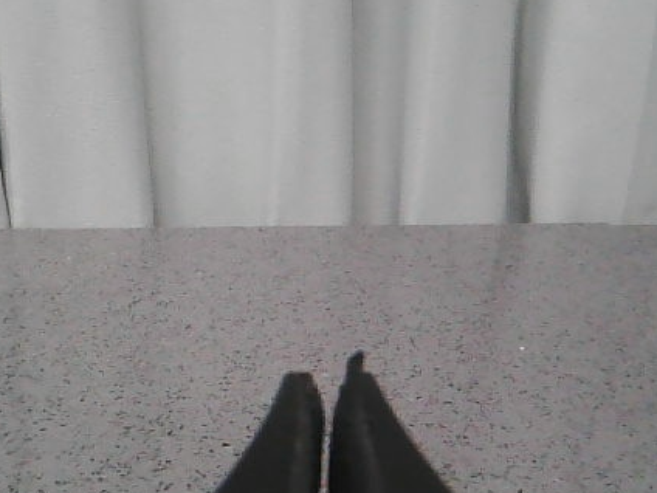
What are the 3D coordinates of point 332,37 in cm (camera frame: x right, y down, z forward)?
(0.3, -15.2, 55.0)

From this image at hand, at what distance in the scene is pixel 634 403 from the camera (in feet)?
1.323

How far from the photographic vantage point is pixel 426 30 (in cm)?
56.1

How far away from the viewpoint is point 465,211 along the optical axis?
63.2 cm

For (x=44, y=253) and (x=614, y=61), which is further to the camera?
(x=614, y=61)

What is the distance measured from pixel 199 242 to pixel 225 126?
0.316 feet

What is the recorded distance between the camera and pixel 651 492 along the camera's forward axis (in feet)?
1.123

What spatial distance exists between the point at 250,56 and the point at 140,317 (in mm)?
222

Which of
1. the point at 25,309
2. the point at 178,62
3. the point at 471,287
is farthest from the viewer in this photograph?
the point at 178,62

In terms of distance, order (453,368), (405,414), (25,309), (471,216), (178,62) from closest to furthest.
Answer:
(405,414)
(453,368)
(25,309)
(178,62)
(471,216)

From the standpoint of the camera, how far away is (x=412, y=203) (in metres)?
0.621

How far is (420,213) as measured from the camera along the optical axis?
624mm

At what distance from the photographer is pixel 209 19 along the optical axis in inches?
22.33

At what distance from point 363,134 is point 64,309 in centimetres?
28.3

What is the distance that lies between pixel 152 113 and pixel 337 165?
15.0 centimetres

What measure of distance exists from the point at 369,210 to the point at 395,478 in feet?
1.846

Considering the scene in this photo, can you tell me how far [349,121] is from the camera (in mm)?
588

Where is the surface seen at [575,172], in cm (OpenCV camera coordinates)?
(20.5, -6.1, 63.2)

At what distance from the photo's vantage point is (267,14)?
21.75 inches

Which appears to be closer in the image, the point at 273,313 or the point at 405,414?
the point at 405,414

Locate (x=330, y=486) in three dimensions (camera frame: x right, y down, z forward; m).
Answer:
(0.000, 0.033, 0.109)

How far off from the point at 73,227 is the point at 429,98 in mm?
290

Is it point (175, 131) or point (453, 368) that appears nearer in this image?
point (453, 368)
